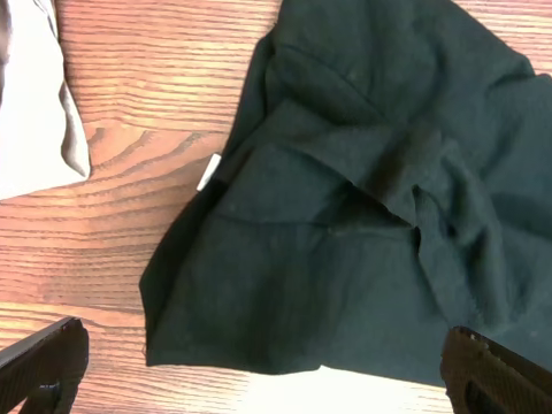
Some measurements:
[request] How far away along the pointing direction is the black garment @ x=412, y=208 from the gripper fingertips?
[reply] 13.0 cm
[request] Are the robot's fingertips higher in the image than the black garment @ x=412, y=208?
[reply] No
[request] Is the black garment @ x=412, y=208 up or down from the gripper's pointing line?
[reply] Down
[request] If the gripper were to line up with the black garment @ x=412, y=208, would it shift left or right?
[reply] Right
